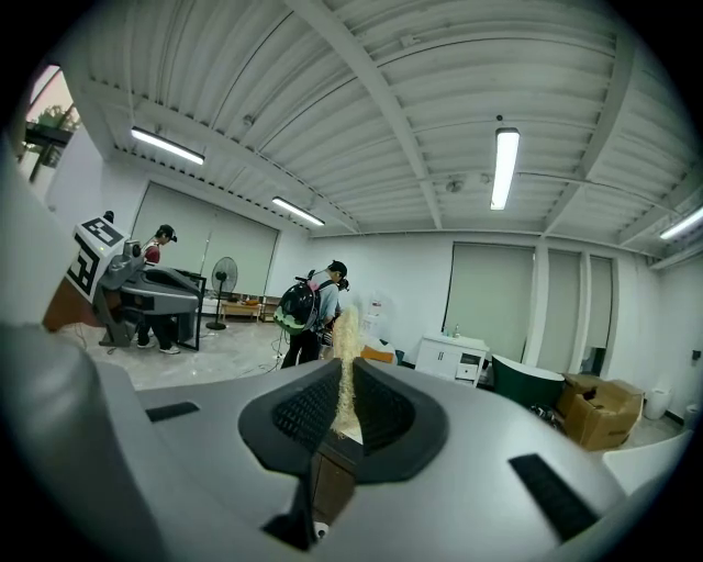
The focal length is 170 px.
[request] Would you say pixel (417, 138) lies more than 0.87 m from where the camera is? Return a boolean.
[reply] true
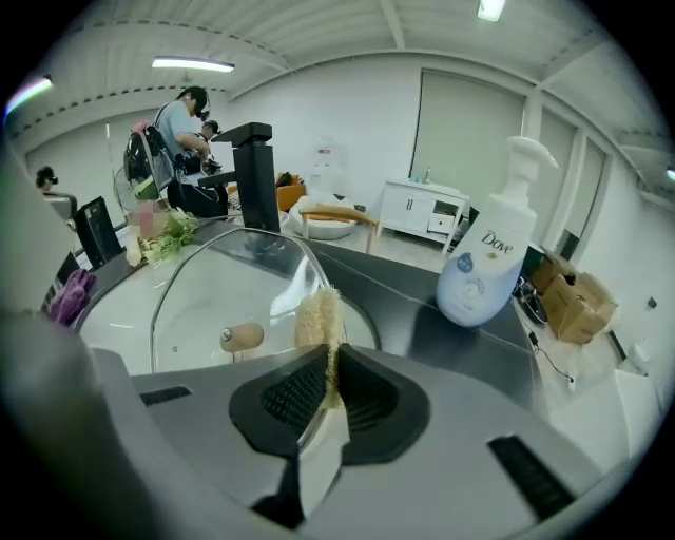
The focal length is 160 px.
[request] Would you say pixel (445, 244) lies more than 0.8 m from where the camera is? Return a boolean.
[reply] true
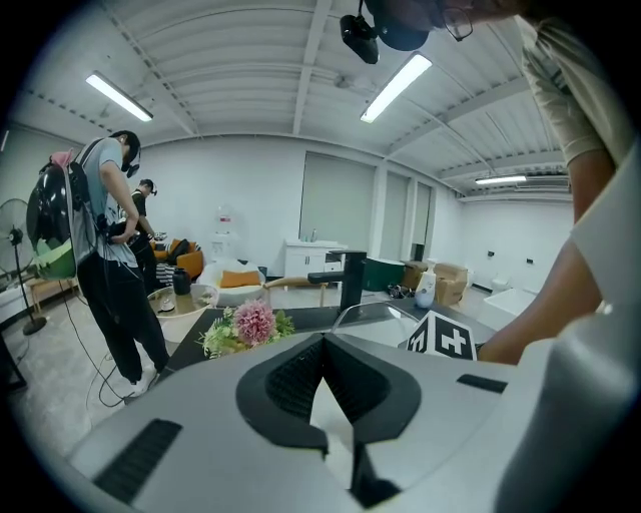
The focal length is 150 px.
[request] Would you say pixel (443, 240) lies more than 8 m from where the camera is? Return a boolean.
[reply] false
